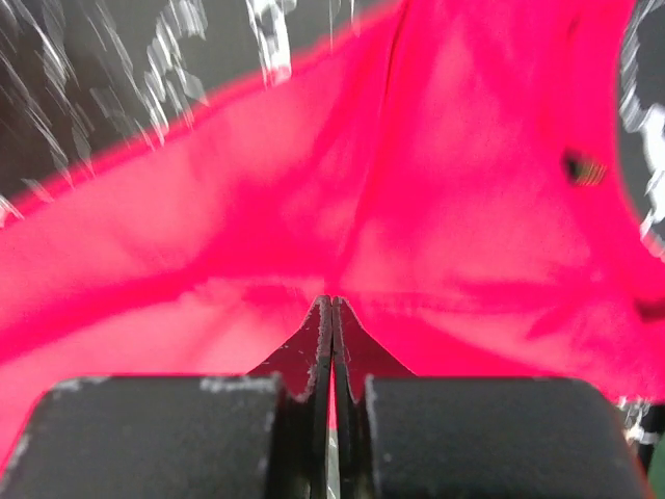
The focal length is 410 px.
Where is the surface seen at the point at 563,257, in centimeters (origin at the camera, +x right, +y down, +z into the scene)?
(11.8, 0.2, 20.9)

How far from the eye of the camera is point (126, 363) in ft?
0.827

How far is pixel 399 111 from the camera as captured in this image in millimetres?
206

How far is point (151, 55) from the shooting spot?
22.8 cm

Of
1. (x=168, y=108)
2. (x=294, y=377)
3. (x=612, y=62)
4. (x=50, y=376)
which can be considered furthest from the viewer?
(x=50, y=376)

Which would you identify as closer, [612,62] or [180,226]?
[612,62]

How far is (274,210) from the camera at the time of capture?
22.8cm

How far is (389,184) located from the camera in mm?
212

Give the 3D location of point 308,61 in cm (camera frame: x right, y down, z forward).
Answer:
(-1.5, -10.3, 21.7)

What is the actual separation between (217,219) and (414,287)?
0.384 feet

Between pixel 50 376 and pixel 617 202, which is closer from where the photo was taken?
pixel 617 202

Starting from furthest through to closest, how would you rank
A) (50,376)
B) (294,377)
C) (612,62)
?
(50,376) → (612,62) → (294,377)

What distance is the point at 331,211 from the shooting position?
0.728ft

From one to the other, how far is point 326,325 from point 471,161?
13.5 cm

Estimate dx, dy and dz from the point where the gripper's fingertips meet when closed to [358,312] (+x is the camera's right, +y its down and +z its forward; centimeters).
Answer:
(1.4, 1.3, 7.7)

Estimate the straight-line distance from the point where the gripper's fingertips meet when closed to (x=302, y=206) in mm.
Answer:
90

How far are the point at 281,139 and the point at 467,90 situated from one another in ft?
0.323

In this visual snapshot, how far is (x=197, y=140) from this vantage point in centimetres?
22.8

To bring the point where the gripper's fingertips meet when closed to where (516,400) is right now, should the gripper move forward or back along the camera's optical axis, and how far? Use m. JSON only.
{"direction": "back", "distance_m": 0.116}

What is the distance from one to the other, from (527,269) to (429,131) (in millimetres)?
88

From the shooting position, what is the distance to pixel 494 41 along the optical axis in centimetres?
19.5

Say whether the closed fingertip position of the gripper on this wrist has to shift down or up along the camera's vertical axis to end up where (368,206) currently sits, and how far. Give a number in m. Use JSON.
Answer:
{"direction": "up", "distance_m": 0.045}

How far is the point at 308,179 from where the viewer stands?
0.724ft

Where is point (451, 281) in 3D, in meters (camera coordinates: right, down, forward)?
(0.061, 0.014, 0.215)

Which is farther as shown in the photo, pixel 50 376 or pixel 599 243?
pixel 50 376

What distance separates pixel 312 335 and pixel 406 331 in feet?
0.430

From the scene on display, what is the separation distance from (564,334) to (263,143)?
19.3 cm
